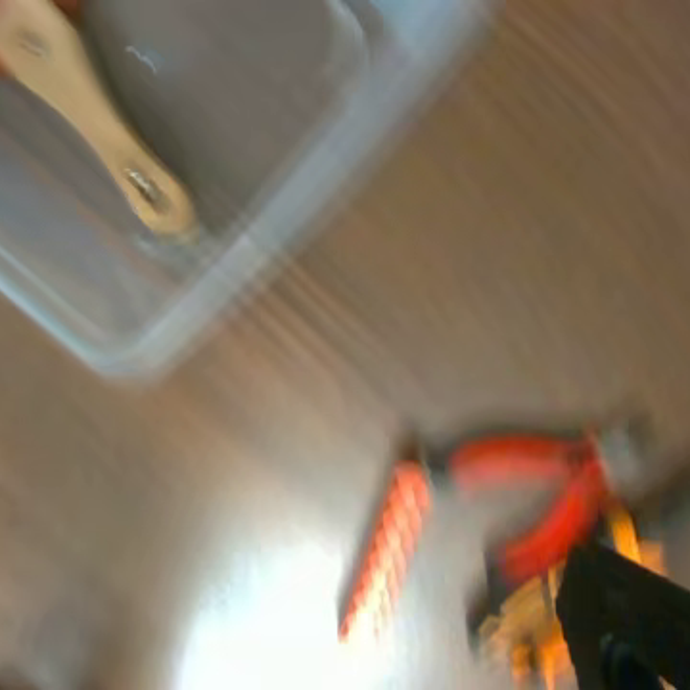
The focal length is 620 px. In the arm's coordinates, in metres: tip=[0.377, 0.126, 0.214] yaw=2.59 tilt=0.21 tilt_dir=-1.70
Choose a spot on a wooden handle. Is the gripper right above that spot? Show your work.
Wooden handle: pixel (27, 35)
Where the gripper would land: (296, 306)
Error right in the picture ~ -0.124 m
Error up in the picture ~ 0.125 m
Picture right, in the arm's axes = (cos(yaw), sin(yaw)) = (cos(2.59), sin(2.59)) = (-0.852, 0.524)
Picture up, in the arm's axes = (-sin(yaw), cos(yaw)) = (-0.524, -0.852)
Move = error right * picture right + error up * picture up = -0.124 * (-0.852, 0.524) + 0.125 * (-0.524, -0.852) = (0.040, -0.171) m
Target = tip + move = (0.377, 0.126) + (0.040, -0.171) = (0.417, -0.045) m
Length of the move = sqrt(0.040**2 + (-0.171)**2) = 0.176 m
Lined up (within 0.02 m)? 0.176 >= 0.02, so no
